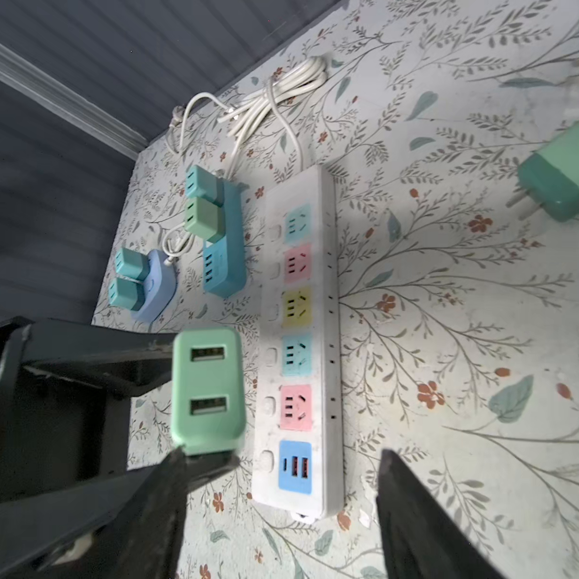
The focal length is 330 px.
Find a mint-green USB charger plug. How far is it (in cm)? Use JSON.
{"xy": [206, 391], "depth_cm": 11.5}
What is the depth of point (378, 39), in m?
0.37
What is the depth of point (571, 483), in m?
0.18
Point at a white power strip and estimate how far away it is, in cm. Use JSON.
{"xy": [329, 280], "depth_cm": 30.7}
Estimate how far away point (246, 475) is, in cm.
33.1
